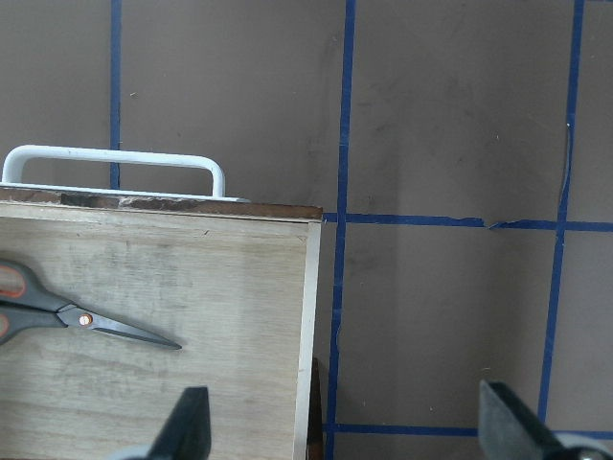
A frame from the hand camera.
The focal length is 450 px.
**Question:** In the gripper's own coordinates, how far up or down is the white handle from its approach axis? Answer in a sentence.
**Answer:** Nudge it 93 mm up.

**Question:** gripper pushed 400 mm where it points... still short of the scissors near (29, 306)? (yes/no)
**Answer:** No

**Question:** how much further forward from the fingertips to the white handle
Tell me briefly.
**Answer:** Estimated 180 mm.

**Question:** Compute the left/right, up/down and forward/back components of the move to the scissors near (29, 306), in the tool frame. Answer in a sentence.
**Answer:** Shift 240 mm left, 23 mm down and 194 mm forward.

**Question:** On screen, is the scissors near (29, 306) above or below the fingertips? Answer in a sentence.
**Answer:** In the shot, the scissors near (29, 306) is above the fingertips.

